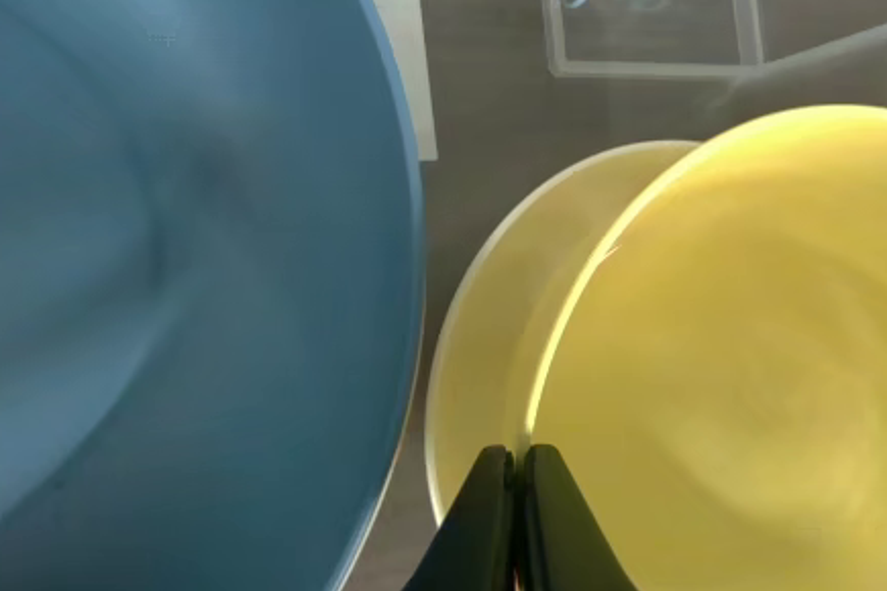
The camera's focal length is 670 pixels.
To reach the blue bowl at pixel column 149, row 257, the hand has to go left.
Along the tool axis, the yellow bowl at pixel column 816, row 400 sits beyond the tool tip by 4.9 centimeters.
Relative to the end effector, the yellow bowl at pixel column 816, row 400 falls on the right.
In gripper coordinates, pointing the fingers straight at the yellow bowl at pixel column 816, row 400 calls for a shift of 6.7 centimeters right and 2.6 centimeters down.
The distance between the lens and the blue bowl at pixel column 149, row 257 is 13.3 centimeters.
